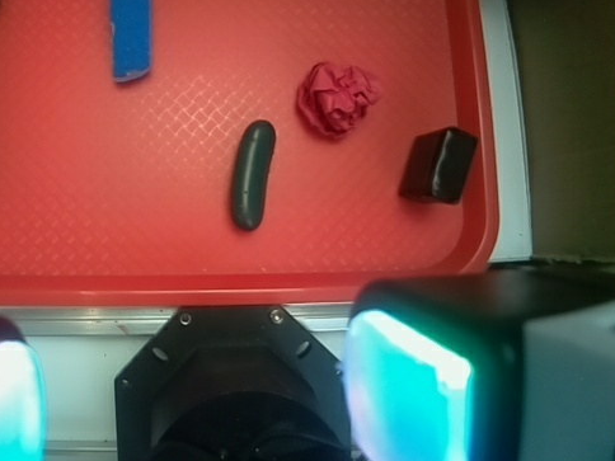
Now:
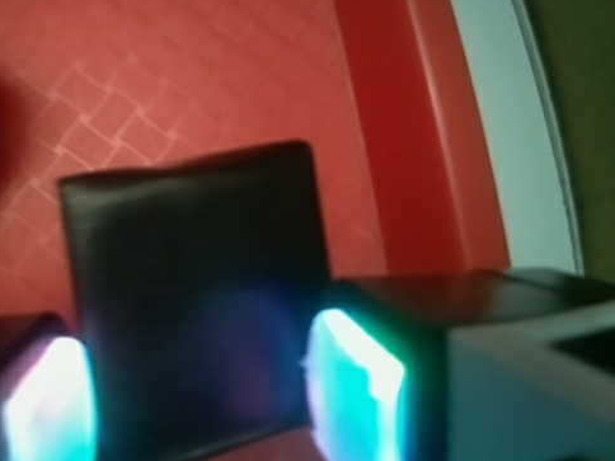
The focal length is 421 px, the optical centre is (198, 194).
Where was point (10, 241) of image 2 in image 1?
[358, 140]
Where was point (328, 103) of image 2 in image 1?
[450, 112]
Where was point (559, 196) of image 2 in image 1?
[526, 152]
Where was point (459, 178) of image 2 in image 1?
[486, 136]
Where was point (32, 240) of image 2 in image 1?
[364, 140]
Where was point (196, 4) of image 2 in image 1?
[414, 77]
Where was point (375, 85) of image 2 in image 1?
[466, 108]
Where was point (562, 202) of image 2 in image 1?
[527, 154]
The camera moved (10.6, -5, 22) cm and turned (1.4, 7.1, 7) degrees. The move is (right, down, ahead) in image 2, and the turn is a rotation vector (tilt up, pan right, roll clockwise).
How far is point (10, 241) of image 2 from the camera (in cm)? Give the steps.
Same point in image 1: (358, 140)
Lens distortion: small
Without the rotation = (358, 140) rotated by (-1.4, -7.1, -7) degrees = (294, 137)
Shift in x = 294 - 10 = 284 px
Pixels from centre = 294 - 198 = 96 px
Depth = (focal length * move right - pixels from centre * move ahead) / shift = (421 * 10.6 - 96 * 22) / 284 = (4462.6 - 2112) / 284 = 2350.6 / 284 = 8.3 cm
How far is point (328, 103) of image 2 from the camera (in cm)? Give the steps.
Same point in image 1: (450, 112)
Lens distortion: too large to triangulate
Estimated depth ≈ 9.1 cm
